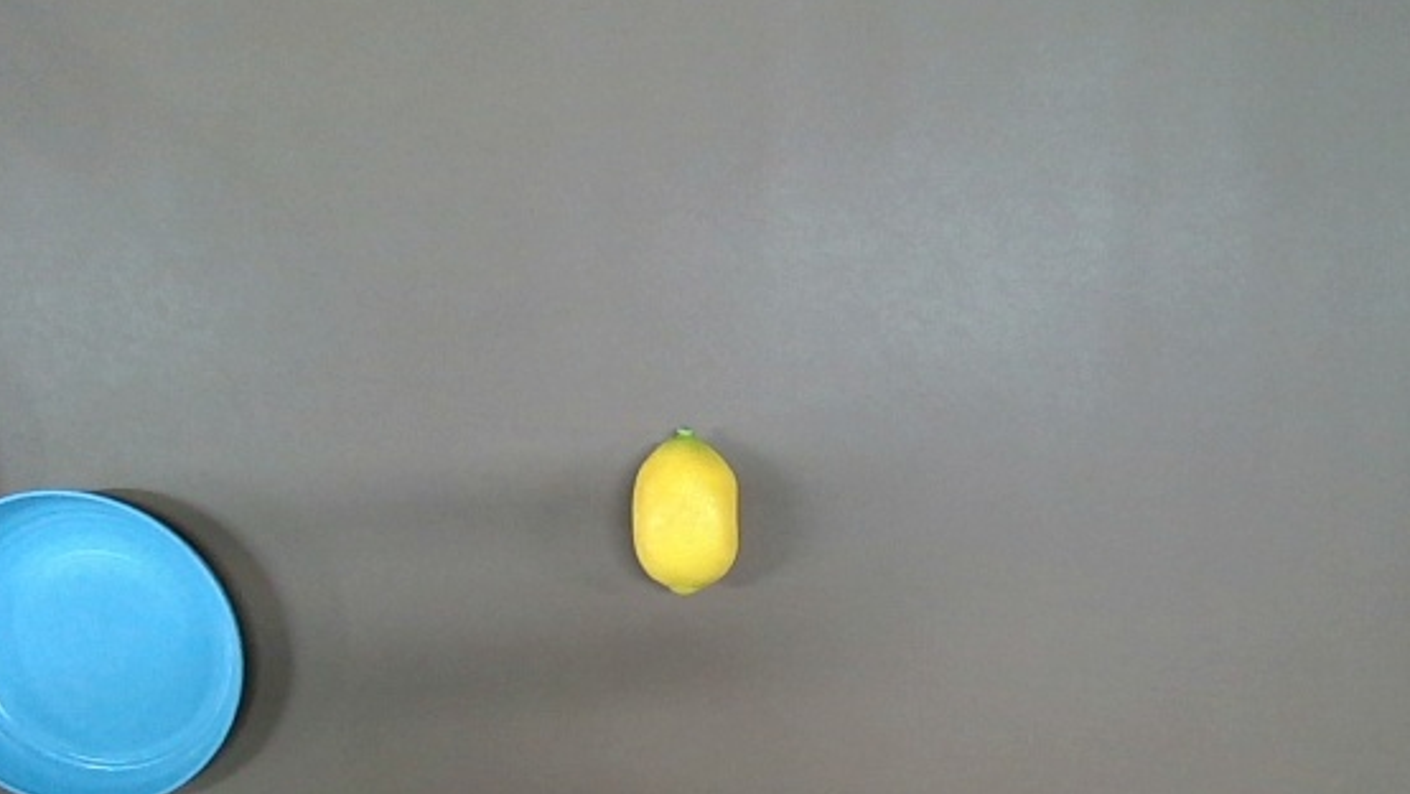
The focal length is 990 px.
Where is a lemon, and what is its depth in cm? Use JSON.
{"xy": [685, 497], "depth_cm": 53.8}
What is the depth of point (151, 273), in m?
0.57
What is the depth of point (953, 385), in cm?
57.9
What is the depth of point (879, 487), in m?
0.59
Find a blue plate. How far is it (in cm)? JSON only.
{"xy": [108, 660], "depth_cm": 60.5}
